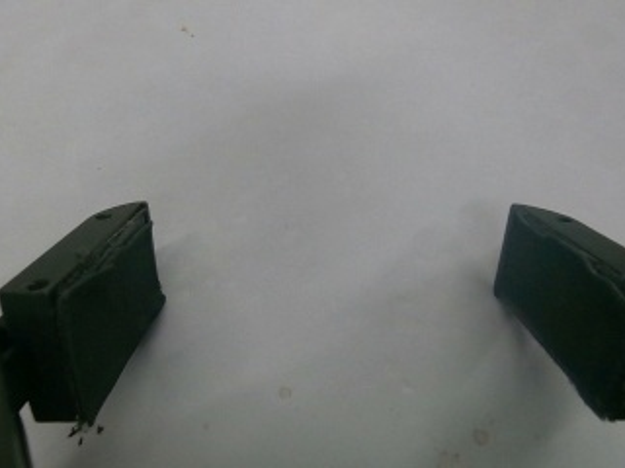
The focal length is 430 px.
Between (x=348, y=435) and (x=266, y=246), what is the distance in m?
0.047

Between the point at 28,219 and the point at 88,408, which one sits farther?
the point at 28,219

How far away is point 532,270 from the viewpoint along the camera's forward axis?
82 mm

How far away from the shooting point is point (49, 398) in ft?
0.206

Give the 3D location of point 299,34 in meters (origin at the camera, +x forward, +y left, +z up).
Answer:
(0.137, 0.004, 0.065)

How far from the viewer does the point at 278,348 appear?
3.82 inches

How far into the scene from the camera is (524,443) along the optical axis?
9.2 cm

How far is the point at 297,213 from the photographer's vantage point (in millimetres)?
111

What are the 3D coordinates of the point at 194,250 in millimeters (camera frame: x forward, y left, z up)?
(105, 30, -4)

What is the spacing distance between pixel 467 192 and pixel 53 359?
102 mm

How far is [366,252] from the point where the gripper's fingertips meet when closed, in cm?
0.8

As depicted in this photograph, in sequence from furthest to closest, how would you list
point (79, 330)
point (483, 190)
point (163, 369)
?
point (483, 190) > point (163, 369) > point (79, 330)

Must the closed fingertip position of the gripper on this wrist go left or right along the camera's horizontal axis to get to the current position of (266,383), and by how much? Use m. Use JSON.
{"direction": "left", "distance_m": 0.017}

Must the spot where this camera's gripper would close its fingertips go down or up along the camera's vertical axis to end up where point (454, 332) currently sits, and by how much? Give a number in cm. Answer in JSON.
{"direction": "down", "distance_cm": 2.1}

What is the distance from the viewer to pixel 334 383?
0.095m

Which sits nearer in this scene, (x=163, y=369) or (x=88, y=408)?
(x=88, y=408)

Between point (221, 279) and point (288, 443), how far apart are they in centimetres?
4.0

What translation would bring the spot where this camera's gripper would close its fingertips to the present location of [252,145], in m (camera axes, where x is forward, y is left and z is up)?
(0.007, 0.024, 0.027)

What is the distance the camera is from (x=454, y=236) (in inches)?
4.36

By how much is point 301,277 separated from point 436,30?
0.097 meters

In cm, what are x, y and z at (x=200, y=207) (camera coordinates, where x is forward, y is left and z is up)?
(11.0, 2.9, 0.7)

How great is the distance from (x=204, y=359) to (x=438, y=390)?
0.174ft

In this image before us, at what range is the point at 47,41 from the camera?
0.426 ft

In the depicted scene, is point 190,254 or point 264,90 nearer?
point 190,254

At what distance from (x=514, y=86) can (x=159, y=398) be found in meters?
0.133

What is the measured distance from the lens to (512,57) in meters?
0.138

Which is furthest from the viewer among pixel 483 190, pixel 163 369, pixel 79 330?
pixel 483 190
